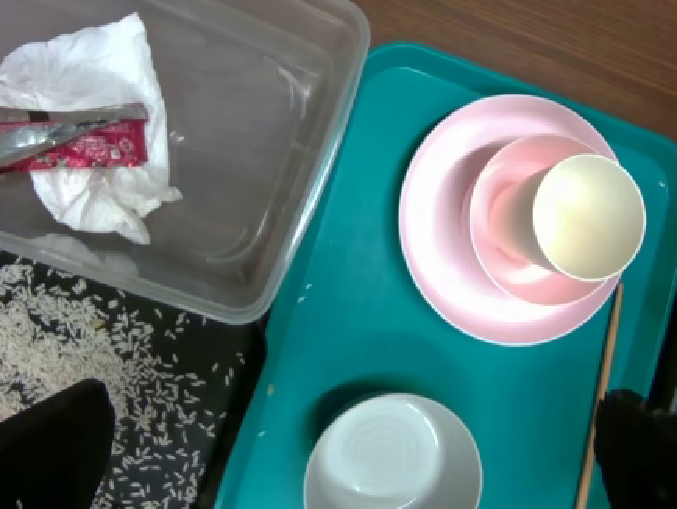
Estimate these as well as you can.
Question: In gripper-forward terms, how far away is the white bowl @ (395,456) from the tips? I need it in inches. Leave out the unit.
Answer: 7.5

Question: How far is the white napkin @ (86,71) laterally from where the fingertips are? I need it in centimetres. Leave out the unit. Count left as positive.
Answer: 17.2

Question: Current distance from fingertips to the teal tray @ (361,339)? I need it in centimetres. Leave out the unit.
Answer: 28.4

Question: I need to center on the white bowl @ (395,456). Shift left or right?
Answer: right

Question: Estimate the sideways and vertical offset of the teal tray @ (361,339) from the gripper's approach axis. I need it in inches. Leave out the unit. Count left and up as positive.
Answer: (-0.1, -6.5)

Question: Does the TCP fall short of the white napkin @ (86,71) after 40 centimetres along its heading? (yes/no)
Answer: No

